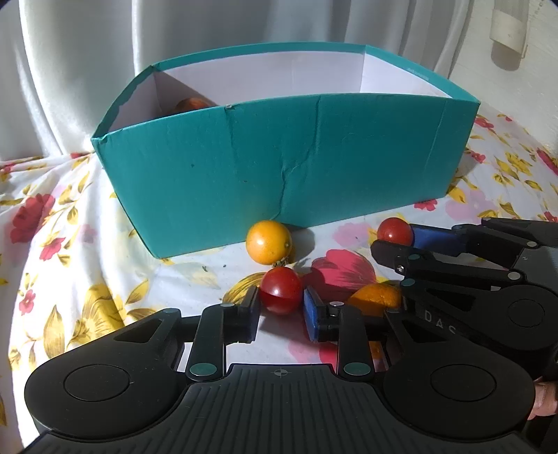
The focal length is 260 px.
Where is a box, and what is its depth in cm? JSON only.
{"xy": [310, 133], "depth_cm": 14.1}
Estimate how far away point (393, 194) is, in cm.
20.5
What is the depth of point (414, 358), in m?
0.061
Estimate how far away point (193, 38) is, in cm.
27.3
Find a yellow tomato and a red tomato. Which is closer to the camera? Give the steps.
Yellow tomato: pixel (268, 238), depth: about 16.9 cm
Red tomato: pixel (281, 289), depth: about 14.0 cm
Depths: 14.0 < 16.9
Closer to the camera: red tomato
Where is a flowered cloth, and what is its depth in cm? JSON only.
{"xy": [78, 273], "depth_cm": 17.6}
